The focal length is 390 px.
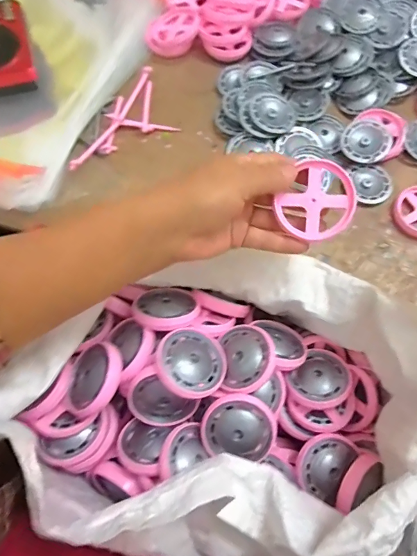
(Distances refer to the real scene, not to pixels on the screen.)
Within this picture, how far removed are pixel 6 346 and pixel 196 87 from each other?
1.353 ft

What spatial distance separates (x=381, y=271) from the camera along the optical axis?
1.371ft

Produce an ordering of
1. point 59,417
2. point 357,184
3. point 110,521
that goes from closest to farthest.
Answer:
point 110,521
point 59,417
point 357,184

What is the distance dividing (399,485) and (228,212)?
21.3 centimetres

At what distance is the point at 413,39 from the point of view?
0.491m

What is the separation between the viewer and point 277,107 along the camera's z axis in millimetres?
460

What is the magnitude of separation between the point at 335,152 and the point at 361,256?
14.1cm

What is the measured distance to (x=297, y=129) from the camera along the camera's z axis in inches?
18.51

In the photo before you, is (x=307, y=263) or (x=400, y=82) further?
(x=400, y=82)

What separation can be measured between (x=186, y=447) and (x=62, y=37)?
558mm

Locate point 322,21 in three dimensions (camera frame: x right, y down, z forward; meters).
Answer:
(0.158, -0.353, 0.522)

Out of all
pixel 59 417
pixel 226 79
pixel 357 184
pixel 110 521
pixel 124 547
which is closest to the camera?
pixel 110 521

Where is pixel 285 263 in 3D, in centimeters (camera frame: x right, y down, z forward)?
(7.7, -1.5, 37.7)

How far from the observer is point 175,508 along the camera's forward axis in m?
0.246

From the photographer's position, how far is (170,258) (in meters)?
0.266

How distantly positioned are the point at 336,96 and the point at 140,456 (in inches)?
18.96

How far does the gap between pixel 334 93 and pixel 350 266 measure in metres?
0.244

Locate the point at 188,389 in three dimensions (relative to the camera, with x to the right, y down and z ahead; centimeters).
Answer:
(-1.6, 9.4, 32.7)

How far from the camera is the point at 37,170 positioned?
45.3 centimetres

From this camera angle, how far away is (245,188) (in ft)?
0.872

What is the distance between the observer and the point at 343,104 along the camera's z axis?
49.8 cm

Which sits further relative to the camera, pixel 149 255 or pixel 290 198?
pixel 290 198

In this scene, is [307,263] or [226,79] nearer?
[307,263]
